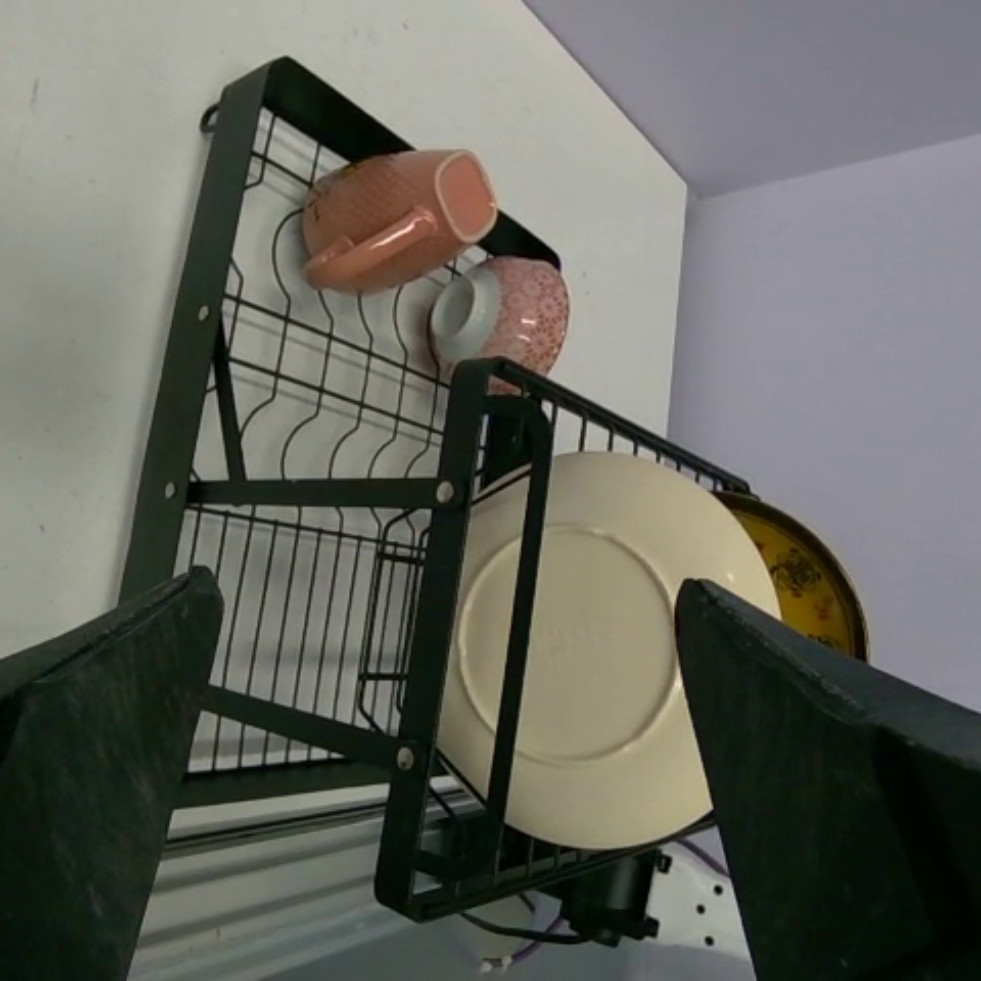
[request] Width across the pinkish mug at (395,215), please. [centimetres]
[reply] 7.3 centimetres
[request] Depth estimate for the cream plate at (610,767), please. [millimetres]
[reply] 280 millimetres
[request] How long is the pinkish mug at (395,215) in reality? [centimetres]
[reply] 12.0 centimetres
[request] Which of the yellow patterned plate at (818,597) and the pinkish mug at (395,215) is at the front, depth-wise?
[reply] the yellow patterned plate
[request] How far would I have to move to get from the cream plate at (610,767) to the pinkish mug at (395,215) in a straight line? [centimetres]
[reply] 32.6 centimetres
